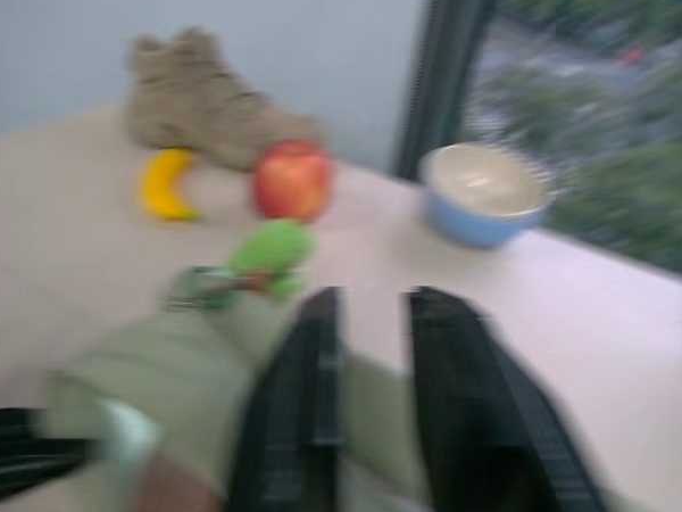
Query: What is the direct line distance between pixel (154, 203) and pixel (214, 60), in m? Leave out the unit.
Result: 0.192
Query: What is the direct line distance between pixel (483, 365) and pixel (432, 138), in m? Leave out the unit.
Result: 0.649
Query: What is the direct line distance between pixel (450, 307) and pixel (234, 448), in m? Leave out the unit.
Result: 0.046
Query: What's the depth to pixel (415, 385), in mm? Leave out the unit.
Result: 85
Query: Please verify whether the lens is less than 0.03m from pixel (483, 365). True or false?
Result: False.
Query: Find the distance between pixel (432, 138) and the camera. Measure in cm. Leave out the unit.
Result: 67.8
